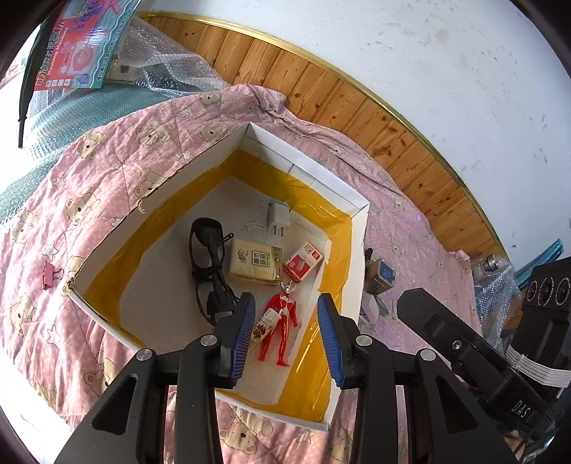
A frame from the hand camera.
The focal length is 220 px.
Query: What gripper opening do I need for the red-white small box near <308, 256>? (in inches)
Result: 1.4 in
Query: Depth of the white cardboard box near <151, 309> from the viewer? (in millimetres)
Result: 213 mm
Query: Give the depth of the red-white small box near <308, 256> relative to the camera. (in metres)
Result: 0.348 m
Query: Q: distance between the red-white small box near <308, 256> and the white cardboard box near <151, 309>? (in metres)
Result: 0.241 m
